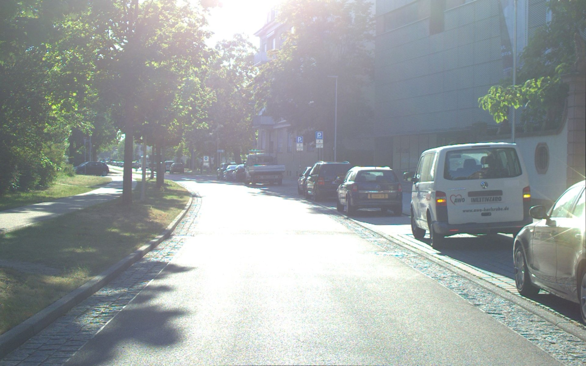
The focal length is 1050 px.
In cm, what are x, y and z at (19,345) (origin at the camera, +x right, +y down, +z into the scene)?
(-214, 131, 827)

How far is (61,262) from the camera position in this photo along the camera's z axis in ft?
46.7

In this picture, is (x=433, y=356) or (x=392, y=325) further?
(x=392, y=325)

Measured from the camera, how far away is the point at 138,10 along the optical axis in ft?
90.7

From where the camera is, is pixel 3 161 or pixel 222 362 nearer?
pixel 222 362

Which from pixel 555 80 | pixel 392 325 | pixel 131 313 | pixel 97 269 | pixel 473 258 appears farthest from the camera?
pixel 555 80

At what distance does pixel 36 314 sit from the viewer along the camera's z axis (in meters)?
9.73

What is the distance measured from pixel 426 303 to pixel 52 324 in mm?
4064

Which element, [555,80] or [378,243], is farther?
[555,80]

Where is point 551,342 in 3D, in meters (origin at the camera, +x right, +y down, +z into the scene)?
(2.30, 1.43, 9.22)

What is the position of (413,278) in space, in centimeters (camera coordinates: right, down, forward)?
(165, 133, 1410)

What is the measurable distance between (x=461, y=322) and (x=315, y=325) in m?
1.52

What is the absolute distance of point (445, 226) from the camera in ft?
64.3

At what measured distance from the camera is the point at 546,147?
111 ft

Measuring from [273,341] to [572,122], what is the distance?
23.9 m

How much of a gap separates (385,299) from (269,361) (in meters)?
4.12

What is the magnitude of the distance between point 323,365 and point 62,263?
7.23 m

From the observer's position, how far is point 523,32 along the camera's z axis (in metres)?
41.3

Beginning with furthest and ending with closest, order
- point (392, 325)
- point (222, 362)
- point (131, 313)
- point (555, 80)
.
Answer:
point (555, 80) → point (131, 313) → point (392, 325) → point (222, 362)

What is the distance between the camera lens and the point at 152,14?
29.5 m

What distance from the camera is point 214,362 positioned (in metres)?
7.83

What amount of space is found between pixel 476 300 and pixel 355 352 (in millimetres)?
4010

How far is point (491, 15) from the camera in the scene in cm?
5299
